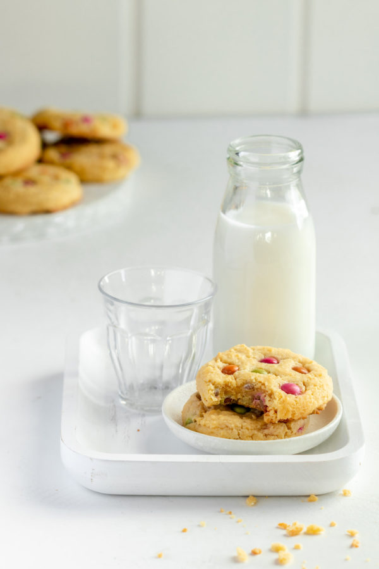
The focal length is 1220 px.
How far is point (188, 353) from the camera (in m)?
0.875
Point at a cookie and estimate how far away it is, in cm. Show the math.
Position in the image: (266, 382)
Edge pixels: (198, 373), (331, 391)
Span in the image = √((331 - 198)² + (391 - 373)²) = 134 px
Real span ≈ 8.7 cm
Distance from the camera = focal length · real span / span in the image = 1220 · 8.7 / 134 = 79.2 cm
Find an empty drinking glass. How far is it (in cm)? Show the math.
Position in the image: (155, 330)
Edge pixels: (145, 411), (163, 268)
Span in the image = √((163 - 145)² + (411 - 268)²) = 144 px
Real span ≈ 10.3 cm
Distance from the camera = focal length · real span / span in the image = 1220 · 10.3 / 144 = 87.3 cm
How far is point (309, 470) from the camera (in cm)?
75.0
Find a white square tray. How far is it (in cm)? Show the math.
Position in the image: (177, 464)
Edge pixels: (63, 427), (361, 454)
Span in the image = √((361 - 63)² + (454 - 427)²) = 299 px
Real span ≈ 18.9 cm
Distance from the camera = focal length · real span / span in the image = 1220 · 18.9 / 299 = 77.1 cm
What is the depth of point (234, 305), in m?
0.889
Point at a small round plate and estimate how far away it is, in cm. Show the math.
Position in the image: (249, 447)
Edge pixels: (165, 422), (330, 435)
Span in the image = √((330 - 165)² + (435 - 422)²) = 166 px
Real span ≈ 10.5 cm
Distance from the camera = focal length · real span / span in the image = 1220 · 10.5 / 166 = 77.2 cm
